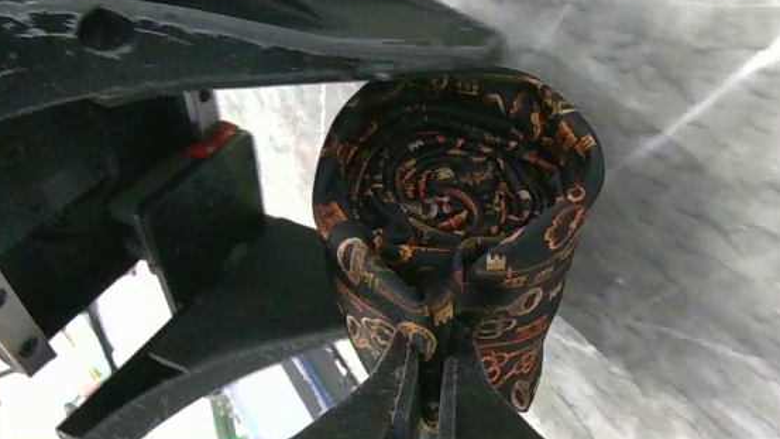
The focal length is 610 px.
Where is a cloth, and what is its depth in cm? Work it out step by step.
Location: (460, 179)
Edge pixels: (313, 198), (564, 279)
Size in the image = sqrt((564 - 313)**2 + (279 - 198)**2) = 264 px
Actual size ~ 6.1 cm
Distance from the camera = focal length * actual size / size in the image = 610 * 6.1 / 264 = 14.1 cm
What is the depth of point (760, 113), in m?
0.12
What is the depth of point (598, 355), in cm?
18.6
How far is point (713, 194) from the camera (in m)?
0.14
